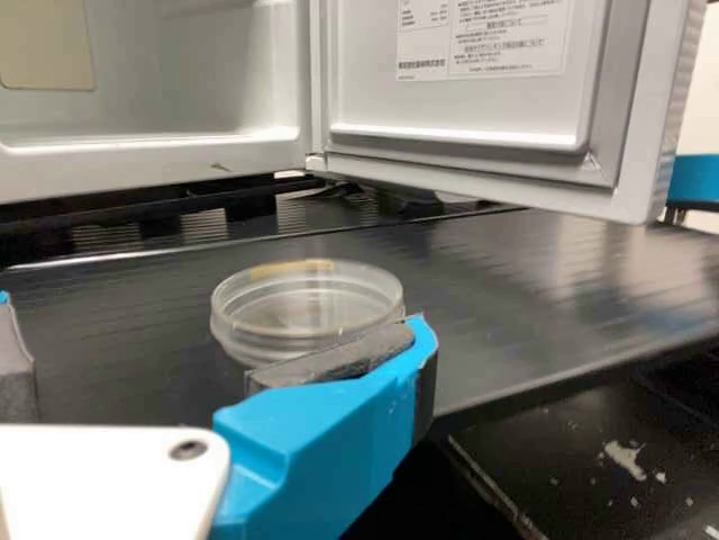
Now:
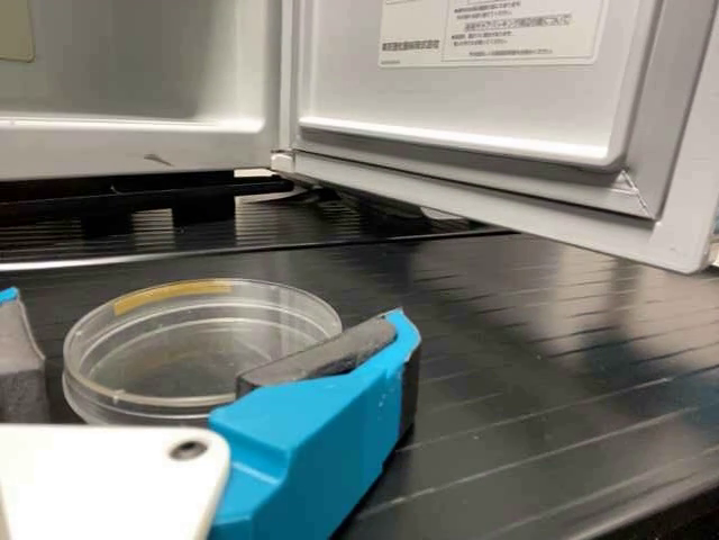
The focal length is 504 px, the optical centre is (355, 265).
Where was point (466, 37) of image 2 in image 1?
[466, 57]
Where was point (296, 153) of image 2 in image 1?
[327, 155]
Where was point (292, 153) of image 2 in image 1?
[324, 155]
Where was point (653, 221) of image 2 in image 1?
[611, 188]
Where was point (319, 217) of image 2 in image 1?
[348, 207]
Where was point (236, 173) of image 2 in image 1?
[276, 175]
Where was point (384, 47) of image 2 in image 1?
[400, 66]
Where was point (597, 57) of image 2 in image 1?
[564, 69]
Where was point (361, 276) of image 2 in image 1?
[390, 248]
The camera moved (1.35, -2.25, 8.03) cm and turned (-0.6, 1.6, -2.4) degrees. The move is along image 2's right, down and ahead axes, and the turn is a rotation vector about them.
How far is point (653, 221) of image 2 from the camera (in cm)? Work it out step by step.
Match in image 1: (611, 188)
Lens distortion: small
With the camera's turn undone = (611, 188) rotated by (0.6, -1.6, 2.4) degrees = (597, 194)
Shift in x = 597 − 653 = -56 px
Pixels from centre = 597 − 355 = 242 px
Depth = (focal length × move right − pixels from centre × move ahead) / shift = (504 × 1.35 − 242 × 8.03) / (-56) = (680.4 − 1943.26) / (-56) = -1262.86 / (-56) = 22.6 cm
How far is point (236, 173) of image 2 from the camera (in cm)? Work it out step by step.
Match in image 1: (276, 175)
Lens distortion: small
With the camera's turn undone = (276, 175) rotated by (0.6, -1.6, 2.4) degrees = (265, 166)
Shift in x = 265 − 236 = 29 px
Pixels from centre = 265 − 355 = -90 px
Depth = (focal length × move right − pixels from centre × move ahead) / shift = (504 × 1.35 − (-90) × 8.03) / 29 = (680.4 − (-722.7)) / 29 = 1403.1 / 29 = 48.4 cm
